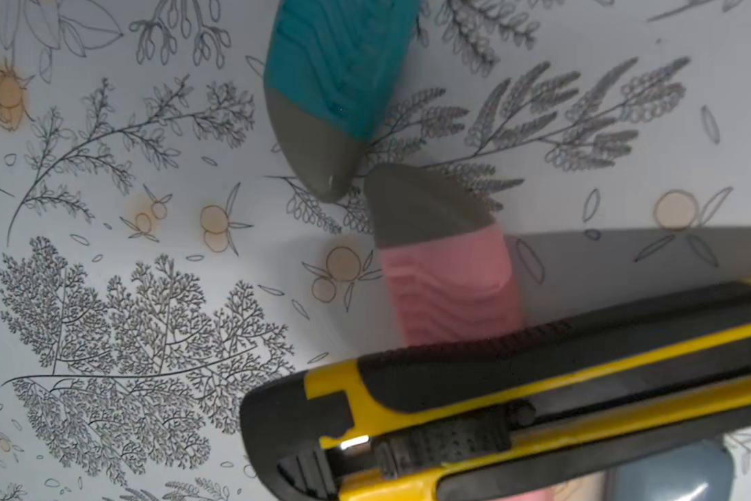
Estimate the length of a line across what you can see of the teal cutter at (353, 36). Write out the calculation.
True size ≈ 3.4 cm
Edges: (275, 15), (407, 52)
Apparent size = √((407 − 275)² + (52 − 15)²) = 137 px
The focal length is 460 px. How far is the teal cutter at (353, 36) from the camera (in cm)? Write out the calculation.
Distance = focal length × true size ÷ apparent size = 460 × 3.4 ÷ 137 = 11.4 cm
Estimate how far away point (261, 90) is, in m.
0.14
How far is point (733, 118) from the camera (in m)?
0.10
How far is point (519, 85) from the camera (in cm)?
11.5
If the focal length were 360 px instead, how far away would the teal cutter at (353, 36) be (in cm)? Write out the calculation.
Distance = focal length × true size ÷ apparent size = 360 × 3.4 ÷ 137 = 8.9 cm
